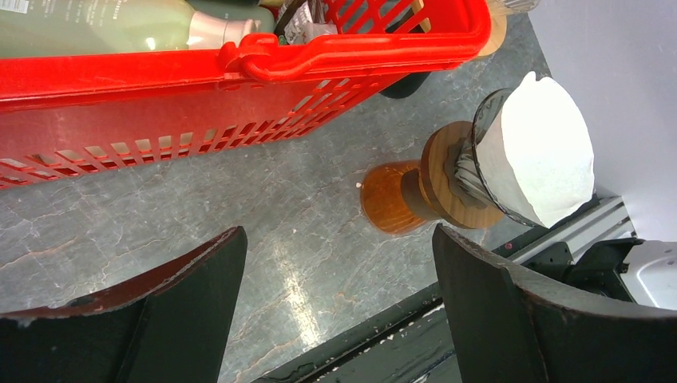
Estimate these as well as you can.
<question>How far does the camera sit from the spot at [261, 136]?</question>
<answer>32.5 centimetres</answer>
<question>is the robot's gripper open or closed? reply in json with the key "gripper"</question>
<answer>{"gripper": "open"}</answer>
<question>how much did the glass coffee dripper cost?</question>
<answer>can't tell from the photo</answer>
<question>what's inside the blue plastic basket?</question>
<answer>the basket is red, with bottles in it</answer>
<question>Please tell me the depth of the white paper filter at [548, 152] as seen from the camera.</question>
<answer>24.2 centimetres</answer>
<question>distance camera the point at [386, 209]</question>
<answer>38.4 centimetres</answer>
<question>Need the farther of the grey table at [160, 207] and the green bottle at [104, 24] from the camera.</question>
<answer>the grey table</answer>
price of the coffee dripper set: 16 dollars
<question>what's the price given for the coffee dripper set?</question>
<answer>the coffee dripper set is listed at 16 dollars.</answer>
